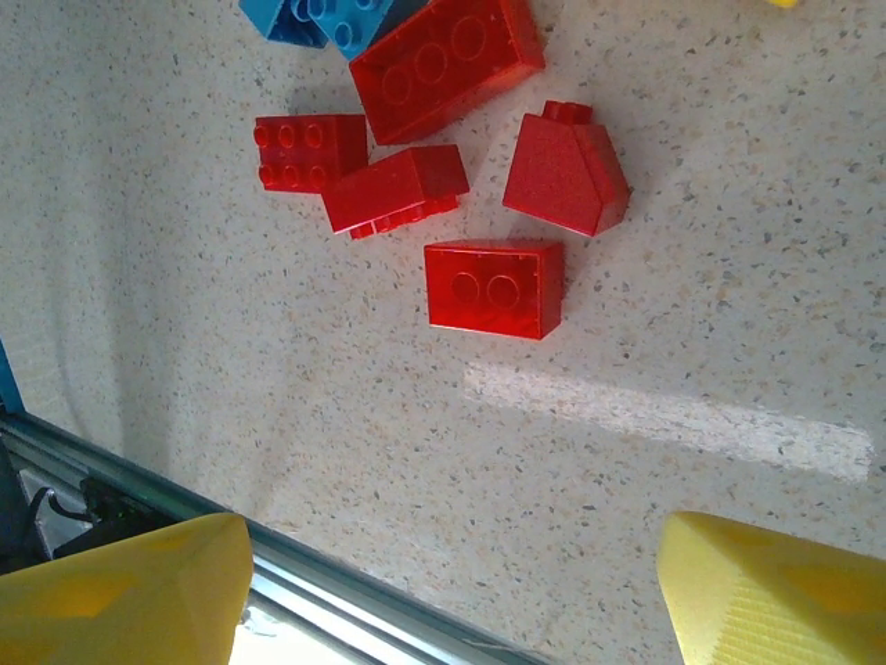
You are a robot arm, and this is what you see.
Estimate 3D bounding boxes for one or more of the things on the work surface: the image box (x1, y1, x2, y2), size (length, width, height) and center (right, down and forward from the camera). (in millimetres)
- red toy brick: [503, 101, 630, 237], [33, 33, 32], [44, -53, 172] mm
- red toy brick: [323, 144, 469, 240], [47, 24, 32], [-16, -54, 213] mm
- red toy brick: [425, 240, 565, 339], [48, 33, 24], [22, -19, 206] mm

